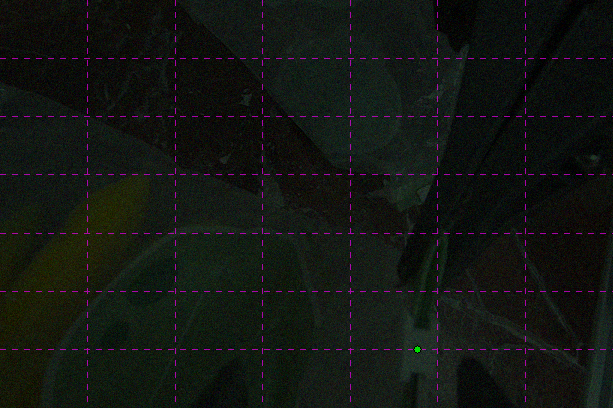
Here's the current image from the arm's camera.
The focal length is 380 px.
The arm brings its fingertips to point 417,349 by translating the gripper 0.6 in right, 0.5 in up and 0.1 in back.
